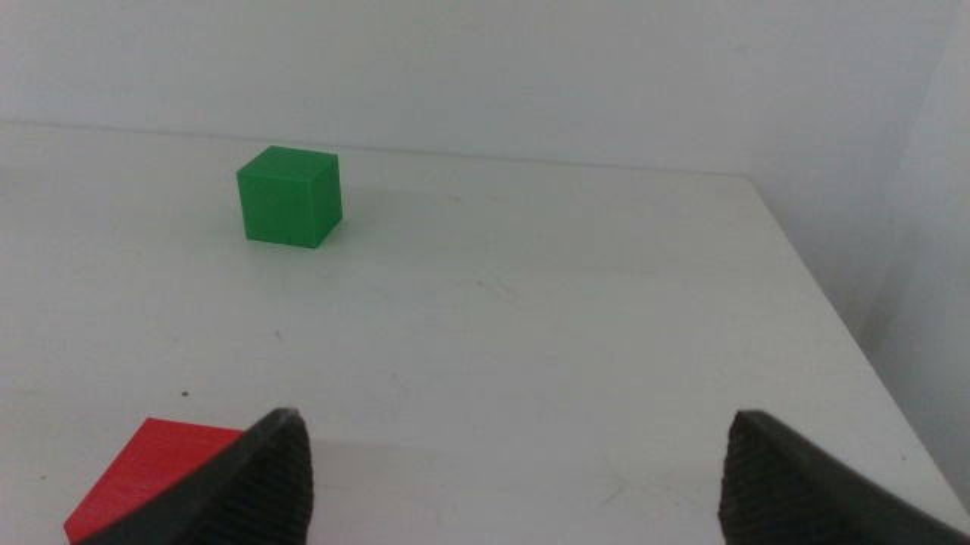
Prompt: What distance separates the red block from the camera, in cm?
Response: From the lens, the red block is about 25.0 centimetres away.

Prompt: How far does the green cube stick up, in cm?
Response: In this pose, the height of the green cube is 5.0 centimetres.

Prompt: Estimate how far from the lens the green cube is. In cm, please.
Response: In camera coordinates, the green cube has a depth of 46.9 centimetres.

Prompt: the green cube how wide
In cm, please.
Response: The true width of the green cube is 7.0 centimetres.

